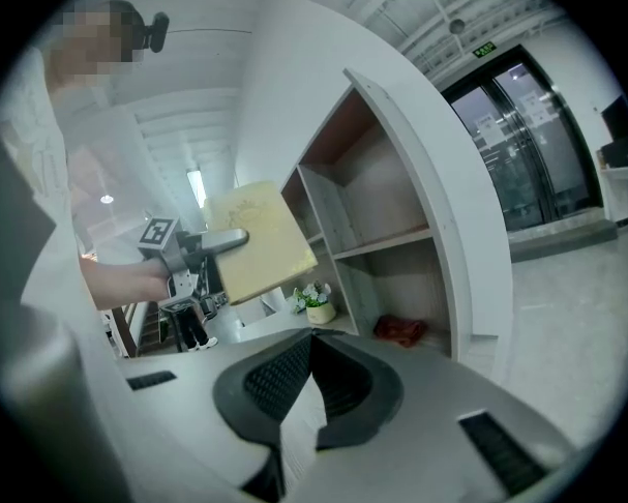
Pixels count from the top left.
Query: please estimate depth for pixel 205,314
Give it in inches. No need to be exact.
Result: It's about 123 inches away.
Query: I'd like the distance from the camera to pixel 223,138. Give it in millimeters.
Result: Approximately 1666 millimeters.
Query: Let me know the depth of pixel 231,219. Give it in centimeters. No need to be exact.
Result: Somewhere near 26 centimeters.
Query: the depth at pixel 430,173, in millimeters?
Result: Somewhere near 221 millimeters.
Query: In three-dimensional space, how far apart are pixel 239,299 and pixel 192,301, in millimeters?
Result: About 83 millimeters.
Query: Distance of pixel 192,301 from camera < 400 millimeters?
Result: Yes
